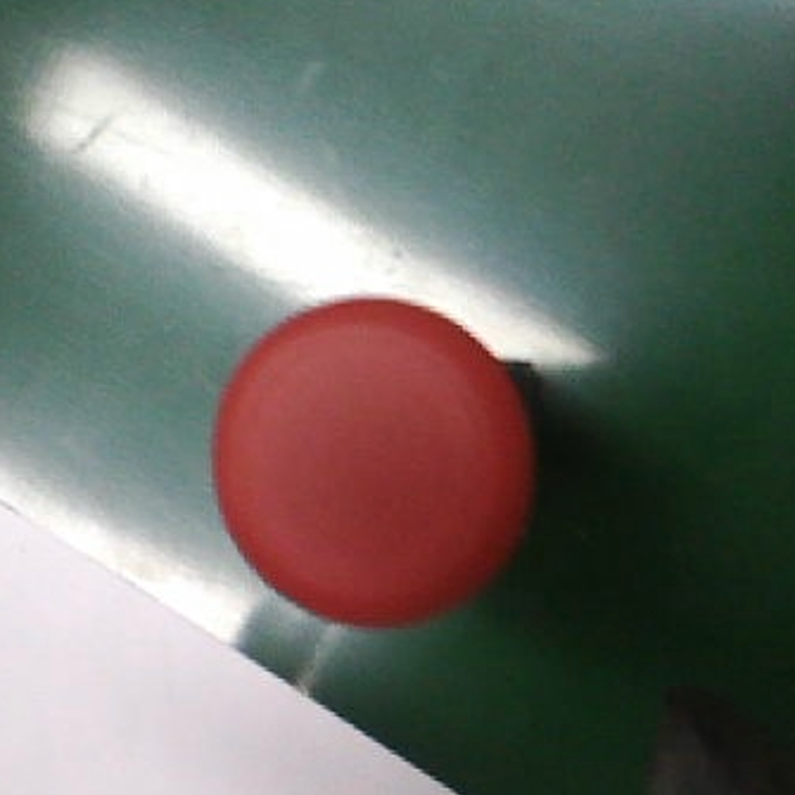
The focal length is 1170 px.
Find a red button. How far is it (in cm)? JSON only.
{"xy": [371, 425], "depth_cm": 12.5}
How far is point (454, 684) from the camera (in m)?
0.211
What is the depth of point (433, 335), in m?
0.124
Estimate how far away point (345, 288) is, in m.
0.212
